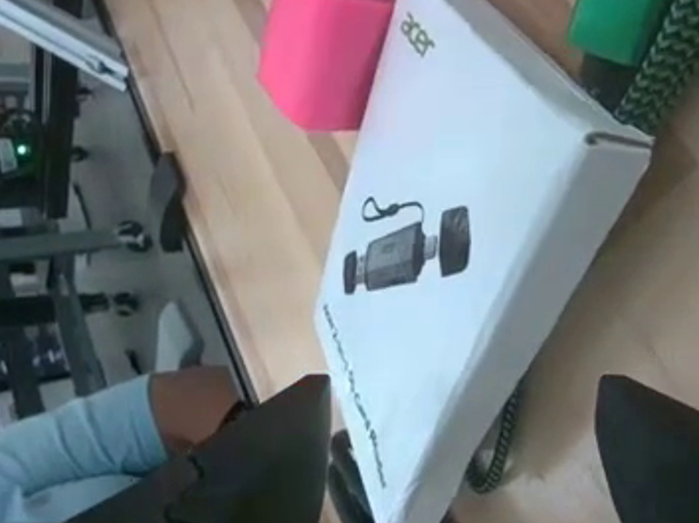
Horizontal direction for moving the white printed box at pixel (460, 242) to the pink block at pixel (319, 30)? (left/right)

left

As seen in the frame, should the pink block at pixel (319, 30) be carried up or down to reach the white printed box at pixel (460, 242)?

down

